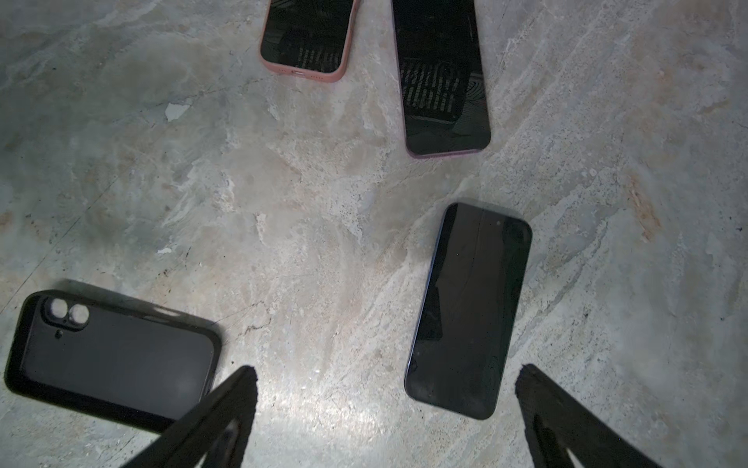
### Would you need to subtract from the black case at <128, 367>'s x-coordinate to reach the centre's x?
no

### Which vertical line of a 3x3 composition grid lies closer to the black case at <128, 367>: right or left?
left

